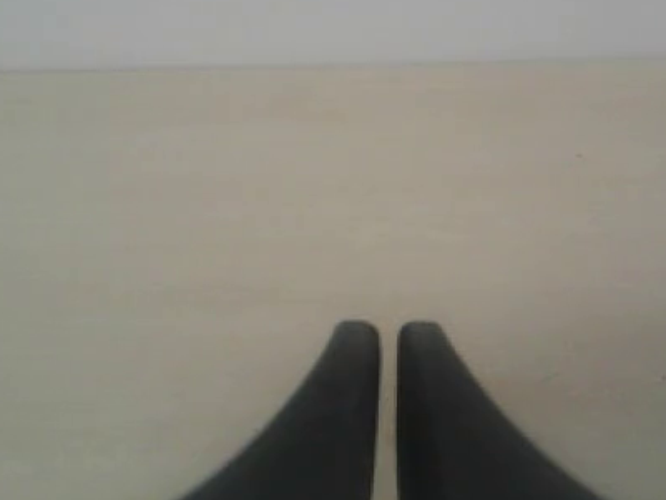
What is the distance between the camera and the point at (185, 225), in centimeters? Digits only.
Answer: 49.1
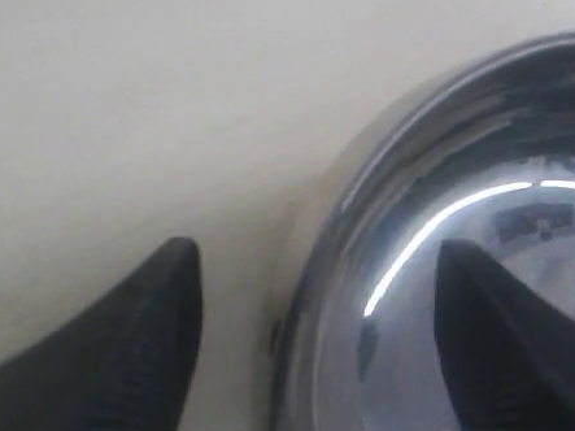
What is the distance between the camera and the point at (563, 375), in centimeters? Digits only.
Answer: 7.5
